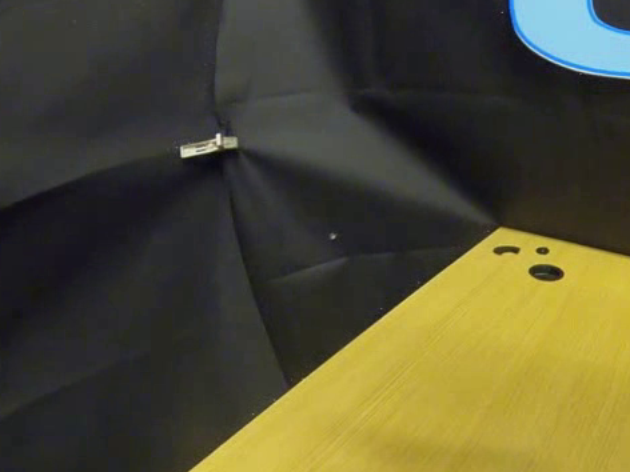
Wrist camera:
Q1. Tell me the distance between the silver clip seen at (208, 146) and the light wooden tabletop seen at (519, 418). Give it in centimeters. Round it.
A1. About 62 centimeters

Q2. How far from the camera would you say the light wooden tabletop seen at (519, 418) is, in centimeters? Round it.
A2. About 32 centimeters

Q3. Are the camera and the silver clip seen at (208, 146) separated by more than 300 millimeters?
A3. Yep

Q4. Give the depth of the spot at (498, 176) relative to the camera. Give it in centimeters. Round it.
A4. About 65 centimeters

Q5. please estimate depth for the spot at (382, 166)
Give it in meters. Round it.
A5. About 0.75 meters

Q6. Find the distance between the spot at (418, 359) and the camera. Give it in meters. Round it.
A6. About 0.43 meters

